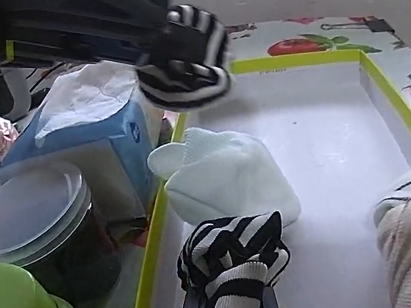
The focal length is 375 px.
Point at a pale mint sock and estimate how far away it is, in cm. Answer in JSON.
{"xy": [228, 174], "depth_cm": 16.7}
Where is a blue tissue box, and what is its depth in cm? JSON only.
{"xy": [87, 137], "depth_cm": 19.0}
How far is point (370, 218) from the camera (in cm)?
19.4
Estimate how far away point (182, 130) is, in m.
0.25
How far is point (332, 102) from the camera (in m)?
0.29
